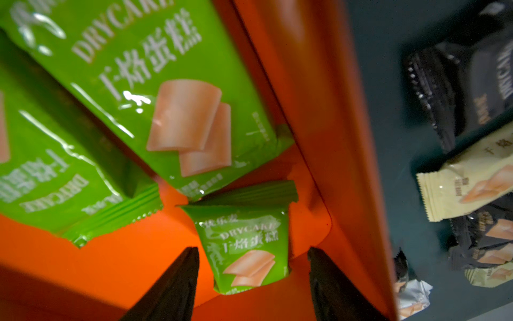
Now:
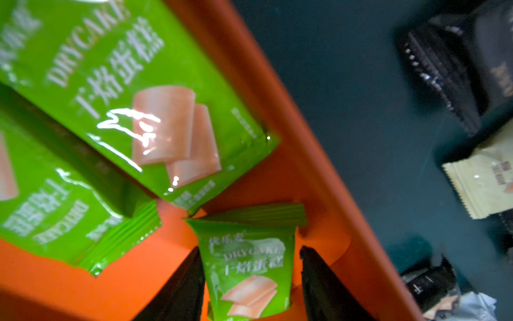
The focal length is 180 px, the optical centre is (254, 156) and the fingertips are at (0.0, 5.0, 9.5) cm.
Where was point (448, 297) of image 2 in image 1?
[399, 282]
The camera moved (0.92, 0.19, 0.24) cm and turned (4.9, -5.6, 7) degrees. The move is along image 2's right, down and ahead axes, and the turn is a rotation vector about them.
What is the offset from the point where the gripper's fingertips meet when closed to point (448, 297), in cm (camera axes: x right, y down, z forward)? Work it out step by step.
Match in image 1: (399, 282)
Lens distortion: small, but non-square pixels can throw off triangulation
Depth ≈ 12.1 cm
Right of the camera ≈ 13.1 cm
Down from the camera ≈ 8.9 cm
Offset = (right, down, depth) - fingertips = (13.1, 8.9, 12.1) - (0.0, 5.0, 9.5) = (13.1, 3.9, 2.6) cm
Would the fingertips close on that exact spot? no
